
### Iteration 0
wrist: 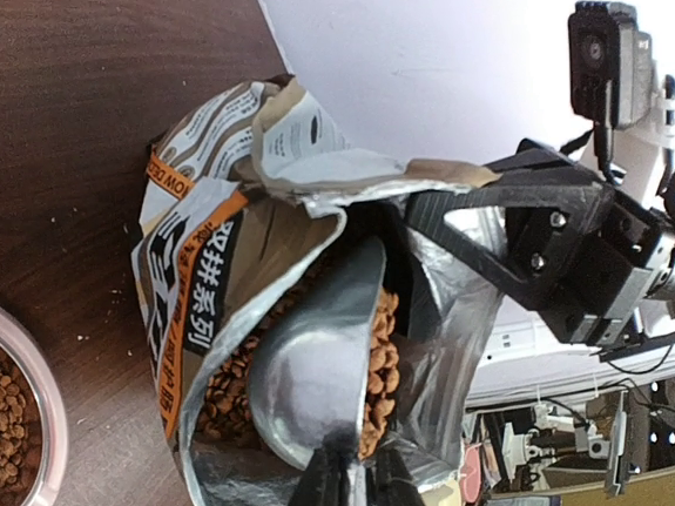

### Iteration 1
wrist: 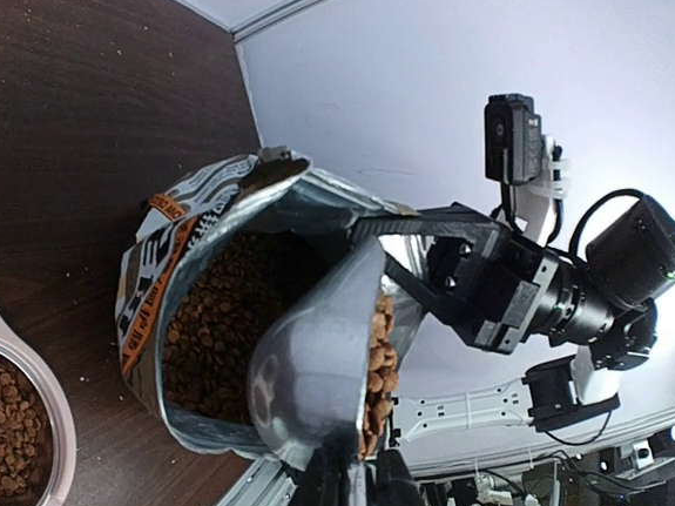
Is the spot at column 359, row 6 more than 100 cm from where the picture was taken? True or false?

False.

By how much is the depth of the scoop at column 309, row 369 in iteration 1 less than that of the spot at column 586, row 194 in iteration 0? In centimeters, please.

4.0 cm.

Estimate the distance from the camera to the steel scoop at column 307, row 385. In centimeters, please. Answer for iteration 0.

9.6 cm.

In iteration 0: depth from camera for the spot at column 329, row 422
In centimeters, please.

9.1 cm.

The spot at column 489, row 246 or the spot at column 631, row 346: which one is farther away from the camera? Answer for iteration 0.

The spot at column 631, row 346.

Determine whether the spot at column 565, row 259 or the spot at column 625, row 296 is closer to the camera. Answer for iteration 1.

The spot at column 625, row 296.

